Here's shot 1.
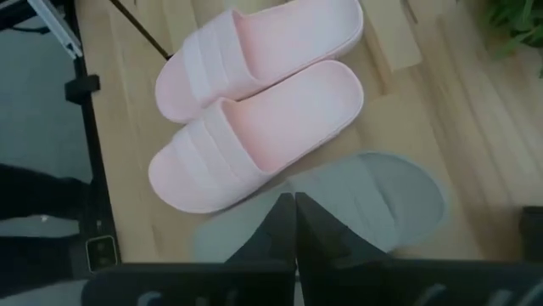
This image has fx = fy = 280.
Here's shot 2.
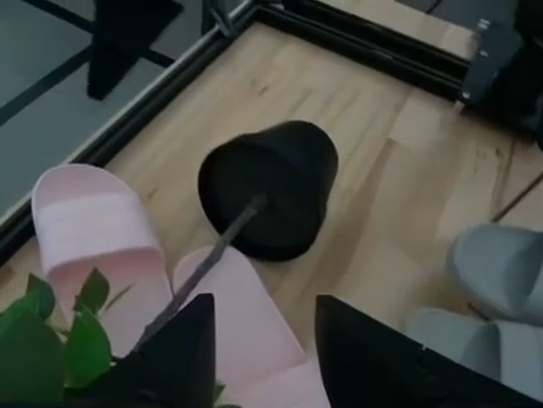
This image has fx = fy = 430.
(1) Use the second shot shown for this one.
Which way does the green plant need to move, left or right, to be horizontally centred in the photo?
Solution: right
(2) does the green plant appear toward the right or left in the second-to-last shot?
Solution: right
